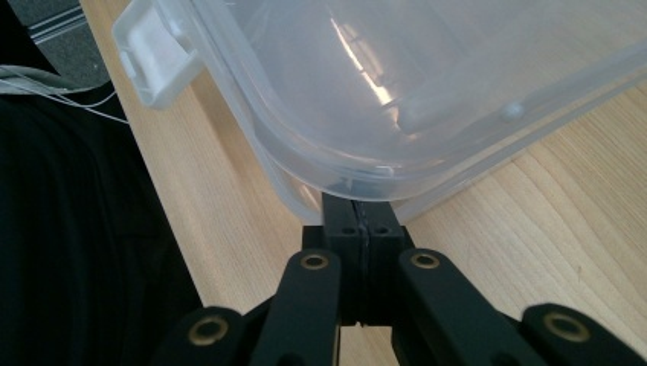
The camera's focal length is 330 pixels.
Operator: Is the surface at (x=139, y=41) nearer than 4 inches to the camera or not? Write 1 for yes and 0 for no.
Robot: 0
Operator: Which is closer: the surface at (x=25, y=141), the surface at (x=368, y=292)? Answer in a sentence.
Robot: Checking the surface at (x=25, y=141) against the surface at (x=368, y=292), the one with less depth is the surface at (x=368, y=292).
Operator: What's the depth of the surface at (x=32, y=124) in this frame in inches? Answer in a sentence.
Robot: The surface at (x=32, y=124) appears at a camera distance of 10.6 inches.
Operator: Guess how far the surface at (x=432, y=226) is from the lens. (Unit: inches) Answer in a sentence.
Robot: Measured from the camera, the surface at (x=432, y=226) is 8.7 inches away.
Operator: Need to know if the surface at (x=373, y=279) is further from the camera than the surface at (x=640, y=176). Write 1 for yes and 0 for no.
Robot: 0
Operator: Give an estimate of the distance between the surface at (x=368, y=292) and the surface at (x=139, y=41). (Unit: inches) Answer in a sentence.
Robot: In the real scene, the surface at (x=368, y=292) and the surface at (x=139, y=41) are separated by 8.1 inches, point to point.
